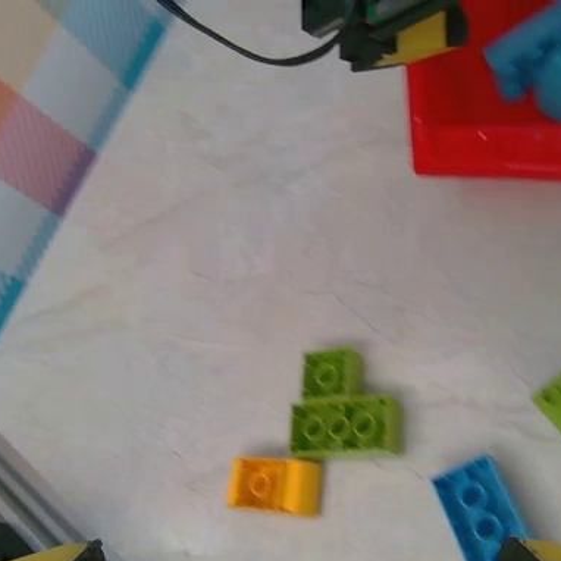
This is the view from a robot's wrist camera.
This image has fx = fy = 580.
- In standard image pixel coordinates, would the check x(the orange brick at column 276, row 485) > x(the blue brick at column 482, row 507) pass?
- no
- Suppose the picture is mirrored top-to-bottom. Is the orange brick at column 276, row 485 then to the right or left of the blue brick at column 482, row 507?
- left
